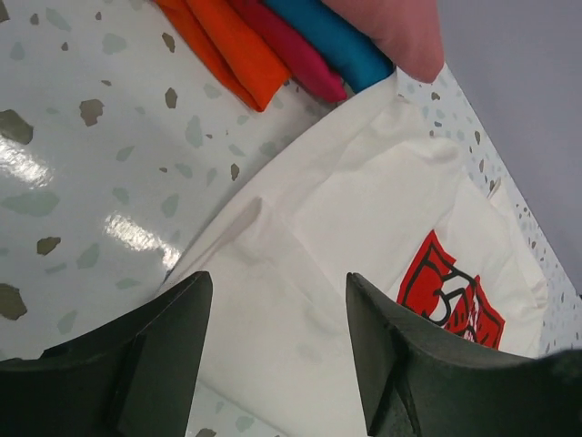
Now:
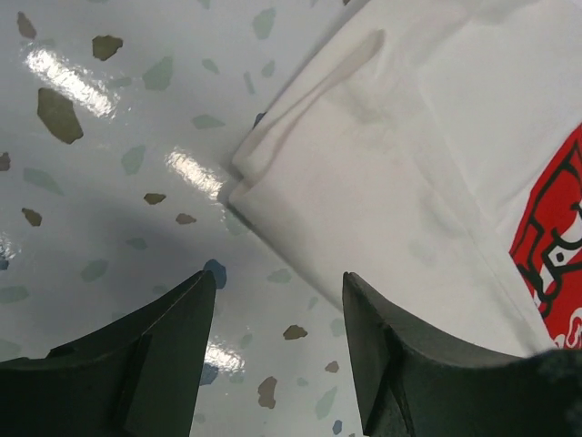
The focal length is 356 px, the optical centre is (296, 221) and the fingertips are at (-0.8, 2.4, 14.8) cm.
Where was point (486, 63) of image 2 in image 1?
[349, 200]
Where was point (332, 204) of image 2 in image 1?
[230, 329]
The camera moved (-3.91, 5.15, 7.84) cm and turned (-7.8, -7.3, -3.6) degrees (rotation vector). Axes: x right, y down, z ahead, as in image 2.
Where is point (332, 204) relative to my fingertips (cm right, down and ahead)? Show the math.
Match in image 1: (230, 329)
Lens distortion: small
With the camera's turn undone = (230, 329) rotated by (7.8, 7.3, 3.6) degrees = (273, 274)
Disparity in y = 274 - 204 = 70 px
Pixels from centre = 274 - 221 = 53 px
Depth = (focal length · move down - pixels from centre · move ahead) / disparity = (356 · 5.15 - 53 · 7.84) / 70 = (1833.4 - 415.52) / 70 = 1417.88 / 70 = 20.3 cm
Right of the camera = (x - centre x) · depth / focal length = (332 - 296) · 20.3 / 356 = 2.1 cm
Down from the camera = (y - centre y) · depth / focal length = (204 - 221) · 20.3 / 356 = -1.0 cm
From the fingertips = (right, down, depth) - fingertips = (2.1, -1.0, 20.3) - (-0.8, 2.4, 14.8) = (2.9, -3.4, 5.5) cm
Would the fingertips close on that exact spot? no
